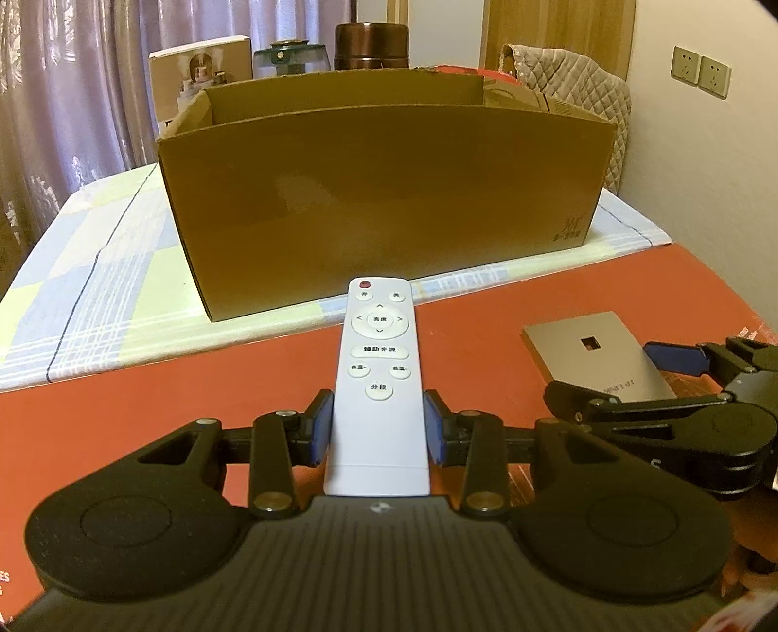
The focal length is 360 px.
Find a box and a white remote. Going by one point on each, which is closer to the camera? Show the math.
Box: pixel (384, 195), depth ≈ 20.5 cm
White remote: pixel (379, 370), depth ≈ 16.0 cm
Compare the depths: 16.0 < 20.5
Closer to the camera: white remote
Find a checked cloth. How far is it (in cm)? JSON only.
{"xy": [97, 292], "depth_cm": 24.5}
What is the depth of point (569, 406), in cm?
16.1
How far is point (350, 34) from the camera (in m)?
0.389
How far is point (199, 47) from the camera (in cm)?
31.1
